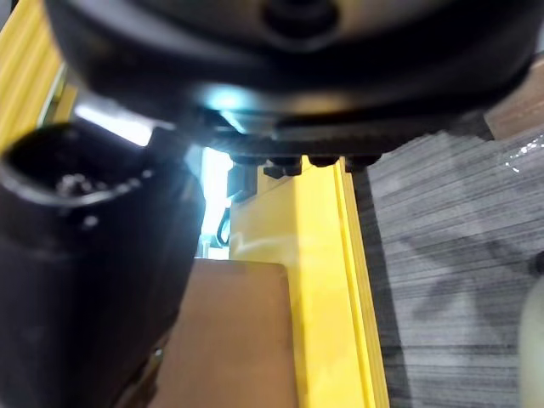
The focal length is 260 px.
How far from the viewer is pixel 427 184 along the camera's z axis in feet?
2.230

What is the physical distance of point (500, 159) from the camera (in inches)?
22.73

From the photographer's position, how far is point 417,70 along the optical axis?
0.160 ft

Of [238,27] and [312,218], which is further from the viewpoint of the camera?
[312,218]

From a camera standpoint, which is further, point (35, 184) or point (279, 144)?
point (279, 144)

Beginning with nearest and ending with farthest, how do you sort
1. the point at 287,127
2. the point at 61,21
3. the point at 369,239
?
1. the point at 61,21
2. the point at 287,127
3. the point at 369,239

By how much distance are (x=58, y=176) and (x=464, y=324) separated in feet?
2.406

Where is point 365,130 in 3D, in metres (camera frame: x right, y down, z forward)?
(0.022, -0.019, 0.063)

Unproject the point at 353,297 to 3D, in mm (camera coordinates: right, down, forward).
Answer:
(162, 187, 541)

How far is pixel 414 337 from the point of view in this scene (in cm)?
62.5

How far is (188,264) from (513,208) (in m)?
0.706

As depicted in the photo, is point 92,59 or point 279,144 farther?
point 279,144

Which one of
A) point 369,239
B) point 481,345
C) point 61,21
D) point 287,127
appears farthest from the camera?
point 369,239

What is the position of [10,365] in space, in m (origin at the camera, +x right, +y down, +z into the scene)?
(-0.049, 0.029, 0.045)

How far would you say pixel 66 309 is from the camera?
4.5cm

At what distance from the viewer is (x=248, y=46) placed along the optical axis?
0.044 m

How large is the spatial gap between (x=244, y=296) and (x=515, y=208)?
2.009ft

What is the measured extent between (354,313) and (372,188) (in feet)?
1.321

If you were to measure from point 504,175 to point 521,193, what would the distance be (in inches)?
2.03

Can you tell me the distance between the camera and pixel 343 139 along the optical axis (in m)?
0.069

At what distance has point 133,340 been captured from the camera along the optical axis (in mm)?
61

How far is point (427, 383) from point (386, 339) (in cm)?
12.0

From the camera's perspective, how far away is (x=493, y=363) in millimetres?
512
